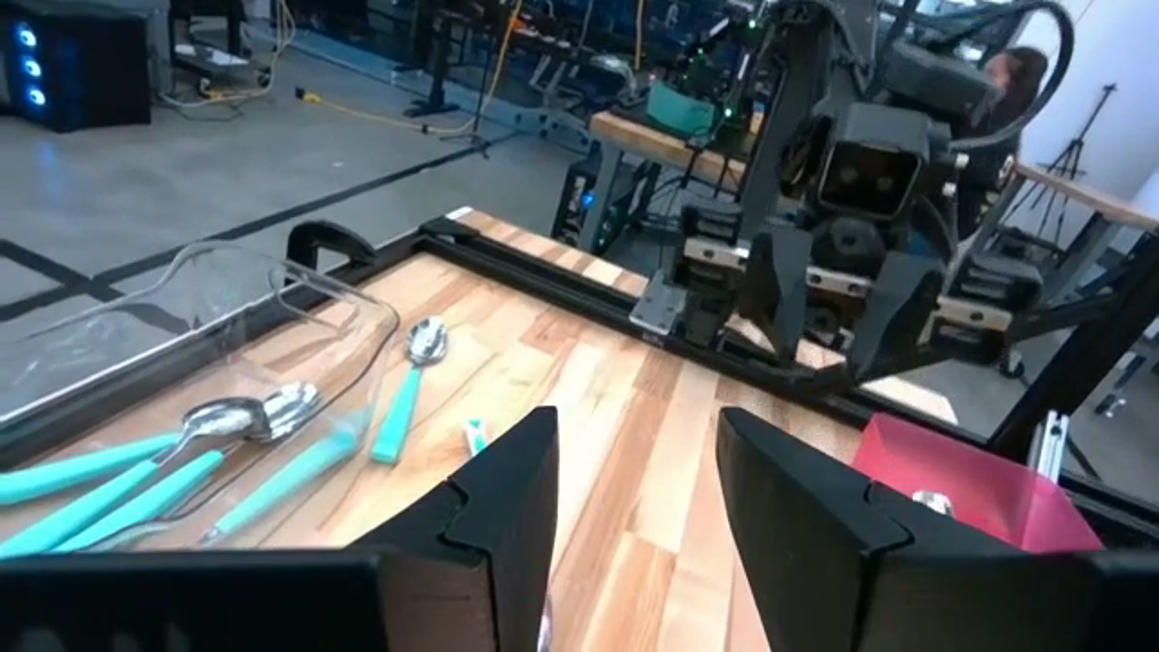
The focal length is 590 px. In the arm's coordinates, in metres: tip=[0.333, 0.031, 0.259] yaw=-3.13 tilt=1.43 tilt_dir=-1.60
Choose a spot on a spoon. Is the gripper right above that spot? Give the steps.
Spoon: pixel (287, 408)
Spot straight below the gripper: below the image
Offset right in the image ≈ -0.166 m
Offset up in the image ≈ 0.261 m
Image right, in the arm's axes = (cos(yaw), sin(yaw)) = (cos(-3.13), sin(-3.13)) = (-1.000, -0.012)
Image up, in the arm's axes = (-sin(yaw), cos(yaw)) = (0.012, -1.000)
Move = offset right × image right + offset up × image up = -0.166 × (-1.000, -0.012) + 0.261 × (0.012, -1.000) = (0.169, -0.259) m
New position = tip + move = (0.333, 0.031) + (0.169, -0.259) = (0.502, -0.228) m
Length of the move = √(0.169² + (-0.259)²) = 0.309 m
Lined up (within 0.02 m)? 0.309 ≥ 0.02, so no
